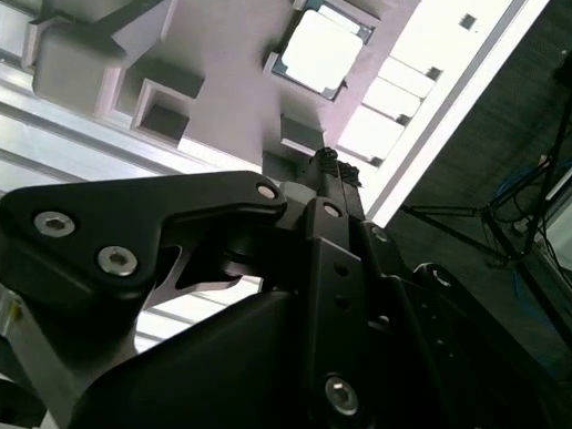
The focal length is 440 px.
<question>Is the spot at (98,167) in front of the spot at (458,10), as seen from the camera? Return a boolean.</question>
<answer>False</answer>
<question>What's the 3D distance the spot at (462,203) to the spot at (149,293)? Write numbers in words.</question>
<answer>One hundred forty-one centimetres</answer>
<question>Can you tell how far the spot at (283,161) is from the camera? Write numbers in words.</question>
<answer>Thirty-four centimetres</answer>
